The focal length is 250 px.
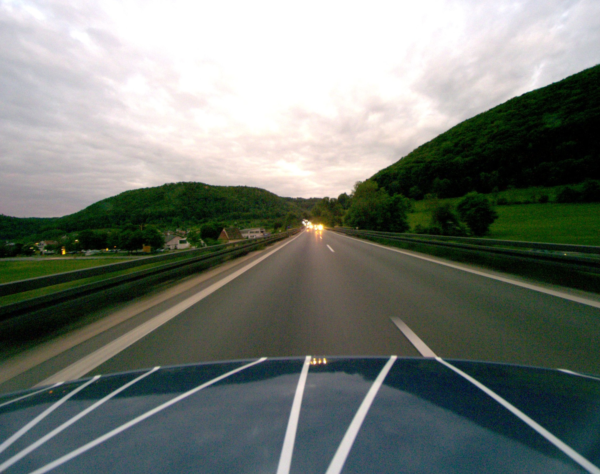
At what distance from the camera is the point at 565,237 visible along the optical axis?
64.5 m

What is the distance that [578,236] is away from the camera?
63947 mm

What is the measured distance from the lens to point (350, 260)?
12.9 meters

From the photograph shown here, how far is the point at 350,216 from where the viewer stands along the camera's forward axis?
7187 centimetres

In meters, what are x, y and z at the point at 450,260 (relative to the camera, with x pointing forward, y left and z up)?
(10.76, -6.53, -1.02)

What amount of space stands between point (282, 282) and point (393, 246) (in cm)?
1313

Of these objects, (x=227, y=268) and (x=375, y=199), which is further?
(x=375, y=199)

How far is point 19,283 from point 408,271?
66.2 meters

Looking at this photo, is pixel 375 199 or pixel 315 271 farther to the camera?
pixel 375 199

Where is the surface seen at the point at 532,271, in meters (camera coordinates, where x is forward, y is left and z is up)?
(6.34, -6.04, -0.89)

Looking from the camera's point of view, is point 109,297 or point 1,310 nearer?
point 1,310

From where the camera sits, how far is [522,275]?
23.1 ft

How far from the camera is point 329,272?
32.6 feet

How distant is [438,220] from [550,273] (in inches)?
2981

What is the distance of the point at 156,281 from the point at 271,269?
4.87 meters

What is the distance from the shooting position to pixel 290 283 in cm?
772

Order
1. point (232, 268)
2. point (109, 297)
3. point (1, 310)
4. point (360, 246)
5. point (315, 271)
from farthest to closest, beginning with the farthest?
point (360, 246), point (232, 268), point (315, 271), point (109, 297), point (1, 310)

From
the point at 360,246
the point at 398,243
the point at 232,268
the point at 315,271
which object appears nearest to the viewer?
the point at 315,271

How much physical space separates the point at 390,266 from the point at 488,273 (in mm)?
3422

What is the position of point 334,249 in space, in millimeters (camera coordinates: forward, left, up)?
(19468, -2702, -963)

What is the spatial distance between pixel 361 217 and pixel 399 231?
33.0 feet

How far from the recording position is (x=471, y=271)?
880 centimetres

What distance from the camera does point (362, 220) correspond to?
64.1 metres
